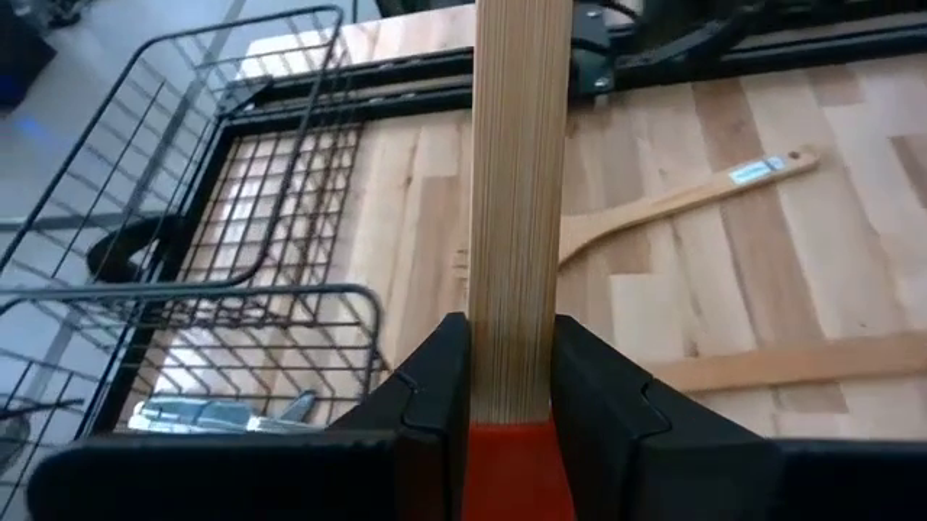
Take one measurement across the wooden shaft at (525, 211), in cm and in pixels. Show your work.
Actual size ~ 1.8 cm
Endpoints: (472, 209), (560, 213)
Size in the image = sqrt((560 - 472)**2 + (213 - 209)**2) = 88 px
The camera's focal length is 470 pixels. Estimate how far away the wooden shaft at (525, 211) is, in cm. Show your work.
Depth = focal length * actual size / size in the image = 470 * 1.8 / 88 = 9.6 cm
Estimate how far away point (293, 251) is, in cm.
44.7
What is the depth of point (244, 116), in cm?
54.3
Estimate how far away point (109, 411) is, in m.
0.390
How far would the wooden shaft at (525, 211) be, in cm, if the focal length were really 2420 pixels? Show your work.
Depth = focal length * actual size / size in the image = 2420 * 1.8 / 88 = 49.5 cm
